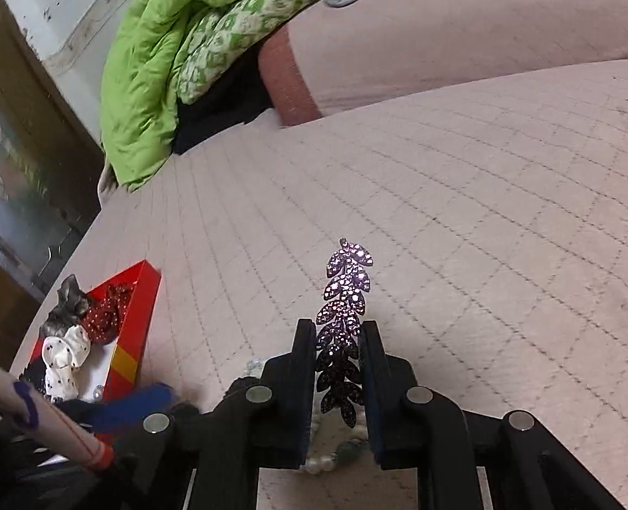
<question>At what distance from the camera does the spot at (x=346, y=469) appear?
A: 152 mm
B: 300 mm</question>
<answer>A</answer>
<question>I need to know: is the spot at (x=243, y=308) nearer the camera than the spot at (x=270, y=118) is?
A: No
B: Yes</question>
<answer>B</answer>
<question>What's the depth of the spot at (x=301, y=102) in this frame?
A: 276 mm
B: 528 mm
C: 144 mm</question>
<answer>B</answer>
<question>quick check: the spot at (x=544, y=112) or the spot at (x=490, y=49) closer to cam?
A: the spot at (x=490, y=49)
B: the spot at (x=544, y=112)</question>
<answer>B</answer>
<question>Camera-to-spot at (x=208, y=109) range?
A: 1020 mm
B: 623 mm</question>
<answer>B</answer>
<question>distance between the spot at (x=270, y=118) and the spot at (x=301, y=102)?
A: 104 mm
B: 53 mm</question>
<answer>A</answer>
